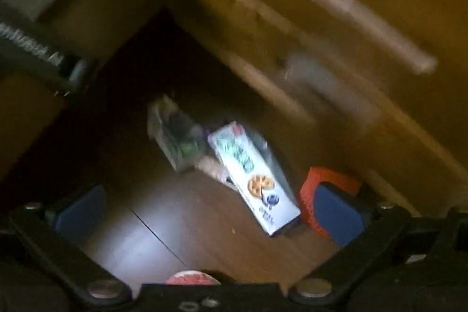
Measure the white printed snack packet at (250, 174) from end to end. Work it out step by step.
Actual size ≈ 17.1 cm
Edge pixels: (219, 129), (285, 225)
Size in the image = √((285 − 219)² + (225 − 129)²) = 116 px
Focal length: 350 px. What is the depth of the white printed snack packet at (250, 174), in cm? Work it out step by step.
Depth = focal length × actual size / size in the image = 350 × 17.1 / 116 = 51.6 cm
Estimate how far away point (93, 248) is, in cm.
55.3
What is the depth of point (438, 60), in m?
0.167
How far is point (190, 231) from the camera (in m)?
0.539
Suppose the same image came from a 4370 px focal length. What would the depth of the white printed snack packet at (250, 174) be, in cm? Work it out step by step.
Depth = focal length × actual size / size in the image = 4370 × 17.1 / 116 = 644.2 cm
